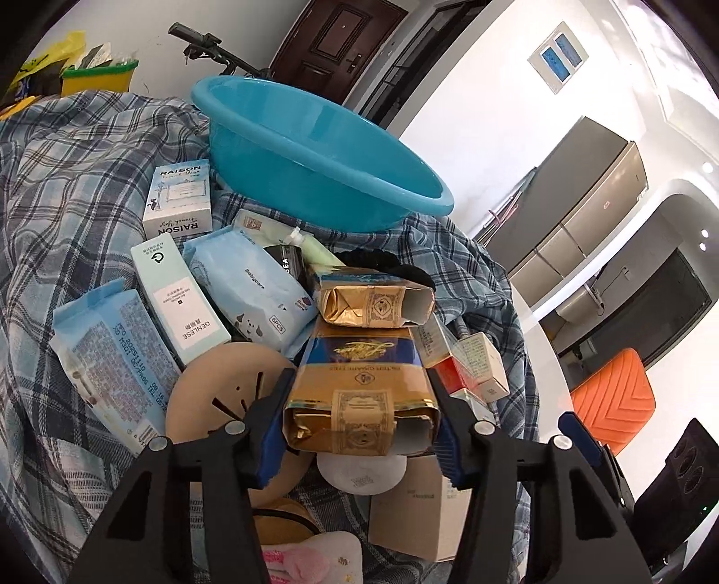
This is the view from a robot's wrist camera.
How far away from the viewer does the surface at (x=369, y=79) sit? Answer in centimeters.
251.5 cm.
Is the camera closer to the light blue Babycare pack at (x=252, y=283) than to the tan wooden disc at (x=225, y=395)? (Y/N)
N.
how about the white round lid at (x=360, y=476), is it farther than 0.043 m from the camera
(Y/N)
Y.
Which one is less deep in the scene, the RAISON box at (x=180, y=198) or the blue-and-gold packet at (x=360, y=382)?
The blue-and-gold packet.
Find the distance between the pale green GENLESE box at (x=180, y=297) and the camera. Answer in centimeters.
11.8 cm.
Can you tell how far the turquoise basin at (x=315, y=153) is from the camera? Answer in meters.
0.164 m.
